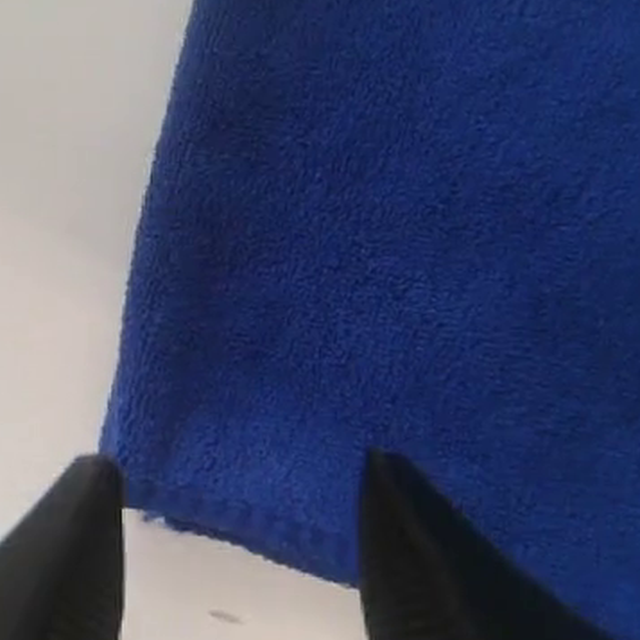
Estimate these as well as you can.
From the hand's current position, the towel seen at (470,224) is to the right.
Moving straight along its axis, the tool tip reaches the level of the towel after 1.6 inches.
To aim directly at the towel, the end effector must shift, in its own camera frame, up.
